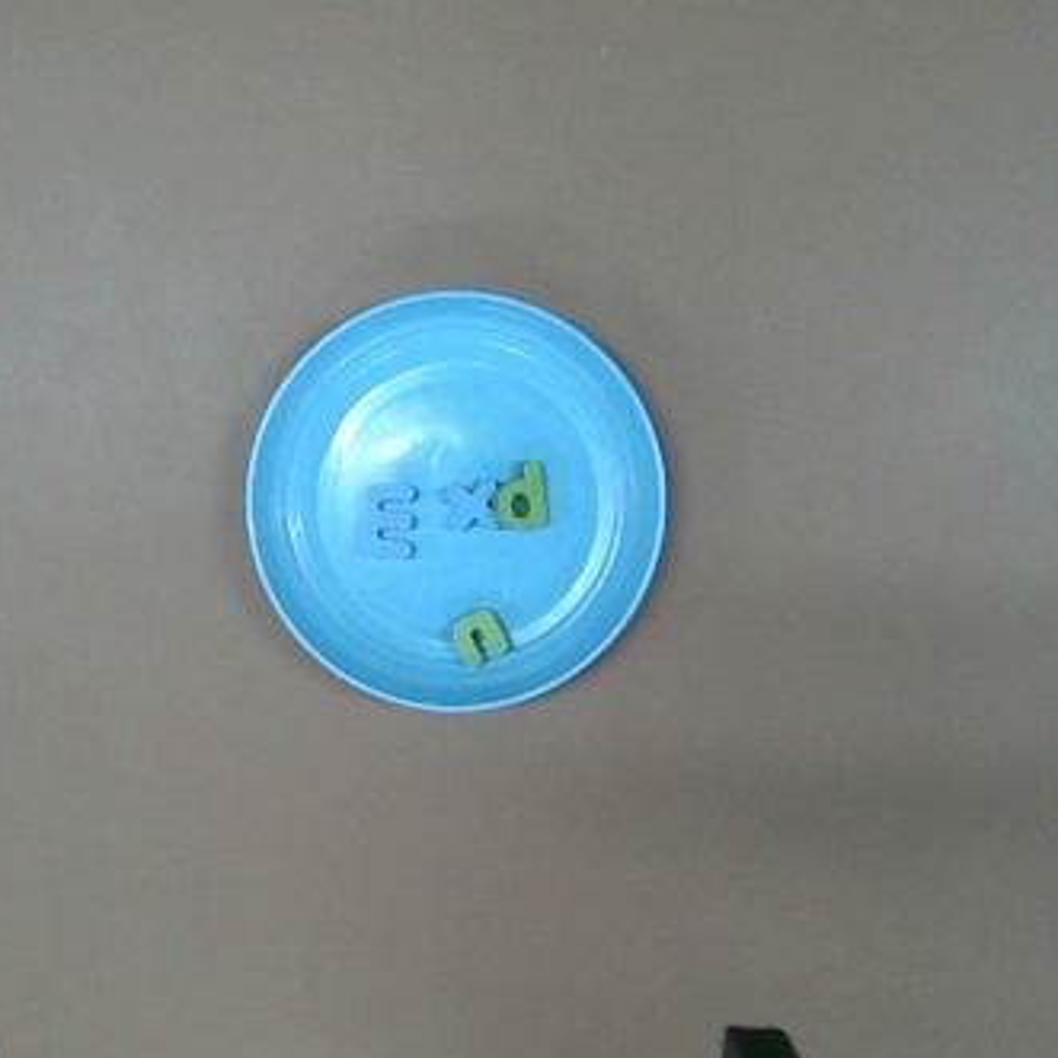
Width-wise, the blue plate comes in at 19.8 cm.
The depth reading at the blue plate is 60.5 cm.
